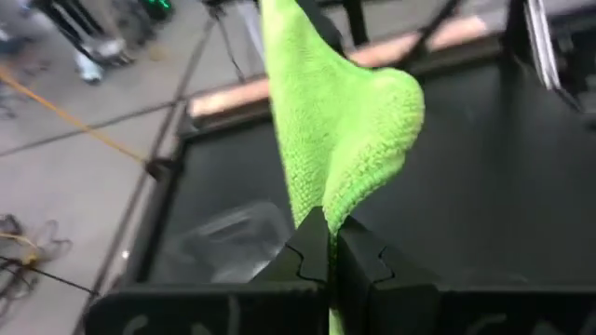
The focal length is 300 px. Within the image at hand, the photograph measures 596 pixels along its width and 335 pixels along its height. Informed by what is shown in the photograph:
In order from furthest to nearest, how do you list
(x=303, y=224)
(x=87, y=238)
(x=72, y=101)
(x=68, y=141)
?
(x=72, y=101) > (x=68, y=141) > (x=87, y=238) > (x=303, y=224)

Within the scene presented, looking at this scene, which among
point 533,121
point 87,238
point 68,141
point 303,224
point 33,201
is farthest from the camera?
point 68,141

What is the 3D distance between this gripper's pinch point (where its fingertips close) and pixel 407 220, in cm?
34.7

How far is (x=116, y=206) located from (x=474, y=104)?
7.554 feet

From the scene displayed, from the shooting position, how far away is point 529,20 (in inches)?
19.83

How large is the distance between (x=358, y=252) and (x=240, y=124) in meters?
0.657

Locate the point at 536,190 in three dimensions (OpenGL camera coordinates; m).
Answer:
(0.309, -0.025, -0.390)

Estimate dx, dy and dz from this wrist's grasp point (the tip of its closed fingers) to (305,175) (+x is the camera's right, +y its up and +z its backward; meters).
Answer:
(-0.008, 0.017, -0.015)

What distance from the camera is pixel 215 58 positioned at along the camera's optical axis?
3138 mm

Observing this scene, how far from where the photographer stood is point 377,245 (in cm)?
7.5

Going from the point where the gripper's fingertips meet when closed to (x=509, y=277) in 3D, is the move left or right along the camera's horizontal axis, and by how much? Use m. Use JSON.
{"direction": "right", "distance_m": 0.229}

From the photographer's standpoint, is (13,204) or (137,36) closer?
(13,204)

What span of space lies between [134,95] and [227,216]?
325.3cm

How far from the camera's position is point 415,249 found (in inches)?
15.50

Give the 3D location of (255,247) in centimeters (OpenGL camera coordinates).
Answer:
(-7.1, -12.1, -47.8)

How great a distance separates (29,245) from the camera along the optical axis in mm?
2098

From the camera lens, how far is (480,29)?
0.615 metres

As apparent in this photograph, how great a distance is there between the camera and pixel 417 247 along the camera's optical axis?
395 millimetres

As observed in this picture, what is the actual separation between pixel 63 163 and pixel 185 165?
2835 millimetres

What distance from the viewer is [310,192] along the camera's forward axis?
4.85 inches

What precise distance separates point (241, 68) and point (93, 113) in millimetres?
1776

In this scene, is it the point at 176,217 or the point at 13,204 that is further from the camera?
the point at 13,204

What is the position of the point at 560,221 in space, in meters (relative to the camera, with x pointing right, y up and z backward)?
(0.313, -0.060, -0.359)

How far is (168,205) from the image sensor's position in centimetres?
60.6

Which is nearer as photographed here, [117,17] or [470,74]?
[470,74]

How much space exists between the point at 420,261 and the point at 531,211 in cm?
15.2

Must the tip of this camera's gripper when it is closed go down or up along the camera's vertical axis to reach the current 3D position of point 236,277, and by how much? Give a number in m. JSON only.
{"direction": "down", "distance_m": 0.143}
